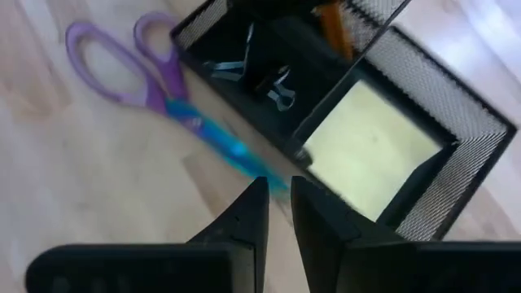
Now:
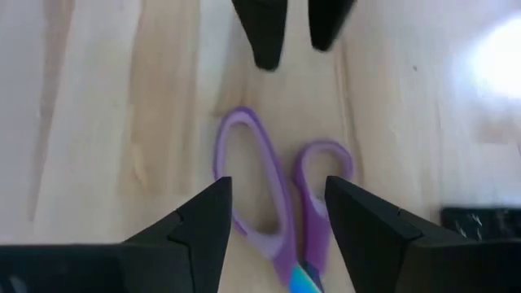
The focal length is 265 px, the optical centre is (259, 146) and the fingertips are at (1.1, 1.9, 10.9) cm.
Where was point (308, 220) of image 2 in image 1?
[160, 70]
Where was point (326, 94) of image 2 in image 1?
out of view
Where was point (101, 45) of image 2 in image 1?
out of view
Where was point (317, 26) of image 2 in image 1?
out of view
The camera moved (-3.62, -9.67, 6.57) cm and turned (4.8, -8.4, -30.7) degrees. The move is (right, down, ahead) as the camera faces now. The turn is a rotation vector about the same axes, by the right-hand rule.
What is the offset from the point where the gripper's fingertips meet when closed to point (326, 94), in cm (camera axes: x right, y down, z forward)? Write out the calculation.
Same point in image 1: out of view, so can't triangulate
Depth ≈ 17.2 cm
Right of the camera = (x − centre x) × depth ÷ focal length = (326 − 259) × 17.2 ÷ 265 = 4.3 cm
Down from the camera = (y − centre y) × depth ÷ focal length = (94 − 146) × 17.2 ÷ 265 = -3.4 cm
Offset = (right, down, depth) − fingertips = (4.3, -3.4, 17.2) − (1.1, 1.9, 10.9) = (3.2, -5.3, 6.3) cm
Would closing now pinch that exact spot? no
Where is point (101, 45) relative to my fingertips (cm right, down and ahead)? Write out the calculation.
Same point in image 1: out of view, so can't triangulate
Depth ≈ 17.5 cm
Right of the camera ≈ -10.6 cm
Down from the camera ≈ -6.8 cm
Offset = (right, down, depth) − fingertips = (-10.6, -6.8, 17.5) − (1.1, 1.9, 10.9) = (-11.7, -8.7, 6.6) cm
Would closing now pinch that exact spot? no
